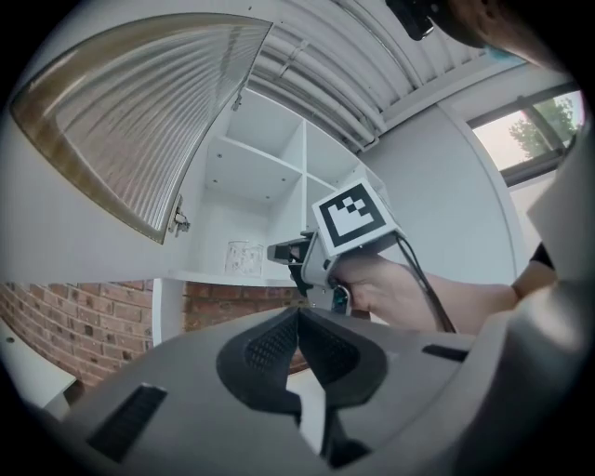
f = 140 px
Operator: Which one is more in the foreground, pixel [235, 331] or pixel [244, 125]?
Robot: Pixel [235, 331]
Operator: Tell me which of pixel [375, 127] and pixel [420, 295] sits nearer to the lens.
Robot: Pixel [420, 295]
Operator: If I'm looking through this camera, how far away is pixel [399, 165], in centimetres?
Robot: 106.7 centimeters
Operator: Please report the distance between the lens and pixel [405, 151]. Give it in centimetres.
Robot: 101.0 centimeters
